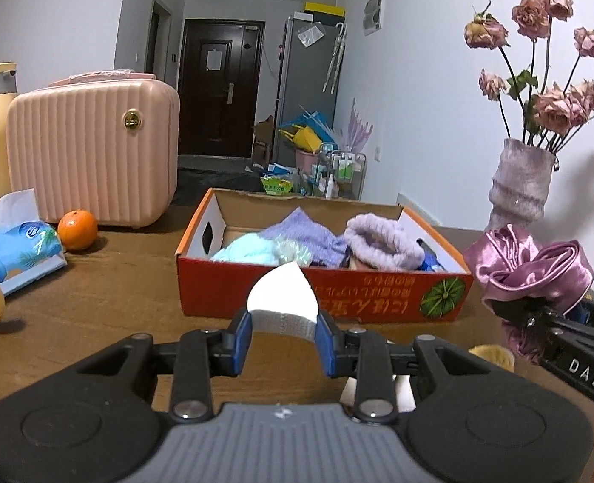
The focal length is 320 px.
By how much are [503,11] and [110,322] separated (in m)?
1.319

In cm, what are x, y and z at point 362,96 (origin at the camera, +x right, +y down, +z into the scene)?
(49.4, -108.1, 217.3)

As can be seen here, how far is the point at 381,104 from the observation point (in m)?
1.818

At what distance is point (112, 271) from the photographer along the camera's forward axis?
0.357m

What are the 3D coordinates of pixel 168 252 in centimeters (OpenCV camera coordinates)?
(-18.2, 1.6, 42.5)

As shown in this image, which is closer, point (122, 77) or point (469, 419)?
point (469, 419)

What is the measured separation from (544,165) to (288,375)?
0.603 metres

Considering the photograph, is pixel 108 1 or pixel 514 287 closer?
pixel 514 287

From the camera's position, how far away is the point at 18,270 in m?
0.267

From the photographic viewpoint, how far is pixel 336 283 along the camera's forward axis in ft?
1.008

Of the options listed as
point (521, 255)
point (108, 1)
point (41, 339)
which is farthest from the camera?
point (108, 1)

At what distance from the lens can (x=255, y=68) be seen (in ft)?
13.589

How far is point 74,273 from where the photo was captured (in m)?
0.337

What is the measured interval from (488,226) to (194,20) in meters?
4.784

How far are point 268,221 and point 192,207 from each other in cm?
17.7

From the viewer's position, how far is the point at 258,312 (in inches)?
5.97

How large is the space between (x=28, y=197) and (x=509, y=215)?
823mm

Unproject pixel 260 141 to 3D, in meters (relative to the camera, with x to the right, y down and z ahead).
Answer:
(-0.506, -1.393, 4.287)

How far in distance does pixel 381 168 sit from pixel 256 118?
3215mm

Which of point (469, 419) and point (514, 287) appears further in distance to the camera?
point (514, 287)

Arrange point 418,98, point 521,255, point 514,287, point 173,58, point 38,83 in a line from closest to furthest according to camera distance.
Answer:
point 514,287 < point 521,255 < point 418,98 < point 38,83 < point 173,58

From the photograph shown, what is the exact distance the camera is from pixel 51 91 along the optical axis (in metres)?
0.336

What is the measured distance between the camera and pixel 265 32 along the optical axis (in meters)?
3.875
